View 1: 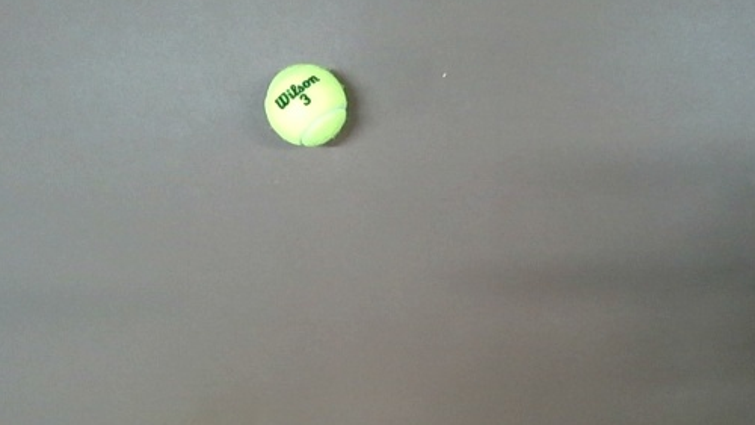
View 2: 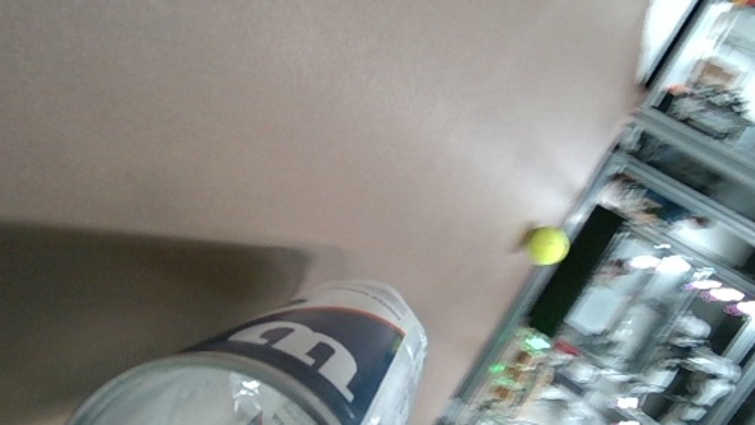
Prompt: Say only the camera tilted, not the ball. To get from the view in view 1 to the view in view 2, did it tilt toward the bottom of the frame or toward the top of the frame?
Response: Toward the top of the frame.

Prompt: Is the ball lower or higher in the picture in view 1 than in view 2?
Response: Higher.

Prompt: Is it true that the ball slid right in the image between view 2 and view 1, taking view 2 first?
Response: No.

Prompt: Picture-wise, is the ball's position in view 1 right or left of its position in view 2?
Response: Left.

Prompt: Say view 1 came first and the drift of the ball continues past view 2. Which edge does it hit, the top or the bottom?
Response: The bottom.

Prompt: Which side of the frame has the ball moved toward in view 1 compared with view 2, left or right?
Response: Left.

